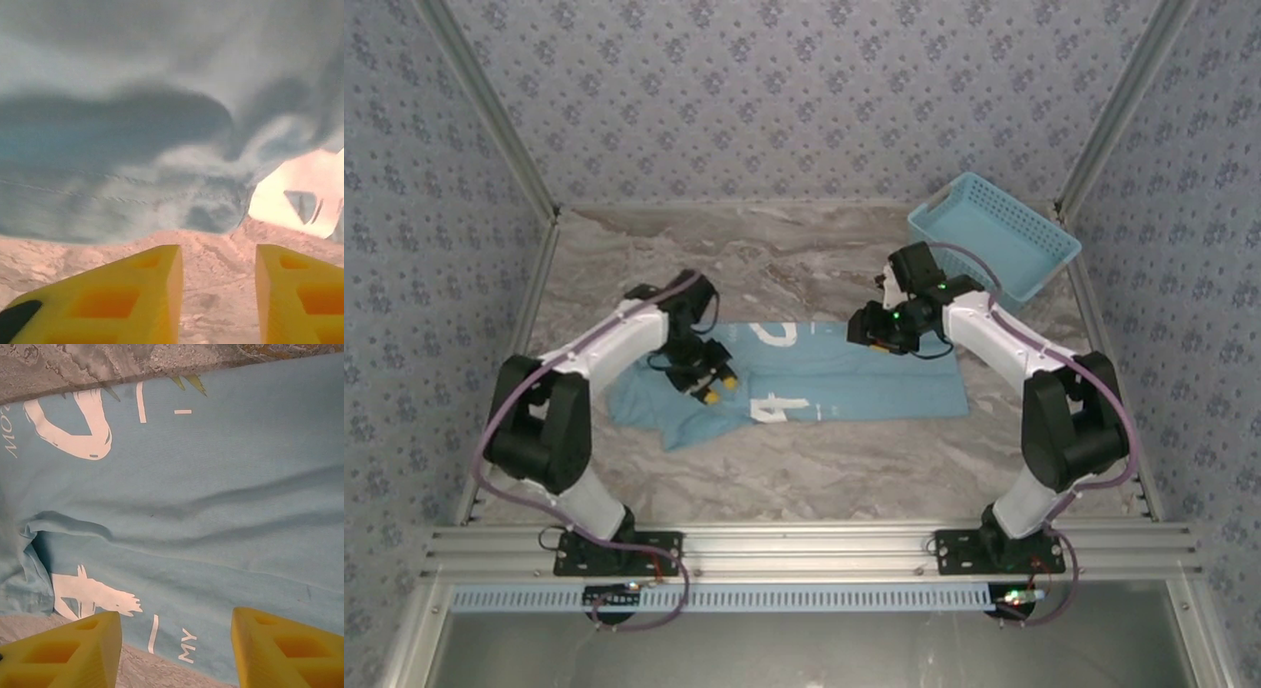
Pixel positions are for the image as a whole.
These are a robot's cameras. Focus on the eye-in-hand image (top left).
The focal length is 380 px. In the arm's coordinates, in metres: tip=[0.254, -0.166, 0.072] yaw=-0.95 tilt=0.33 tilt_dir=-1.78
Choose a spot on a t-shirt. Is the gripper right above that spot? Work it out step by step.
T-shirt: at (143, 67)
Where the gripper would land: (181, 118)
Offset right in the image ≈ -0.011 m
Offset up in the image ≈ 0.023 m
Image right, in the arm's axes = (cos(yaw), sin(yaw)) = (cos(-0.95), sin(-0.95)) = (0.582, -0.813)
Image up, in the arm's axes = (-sin(yaw), cos(yaw)) = (0.813, 0.582)
Move = offset right × image right + offset up × image up = -0.011 × (0.582, -0.813) + 0.023 × (0.813, 0.582) = (0.012, 0.022) m
New position = tip + move = (0.254, -0.166) + (0.012, 0.022) = (0.266, -0.144) m
Distance to move = √(0.012² + 0.022²) = 0.025 m
Lined up (within 0.02 m)? 0.025 ≥ 0.02, so no
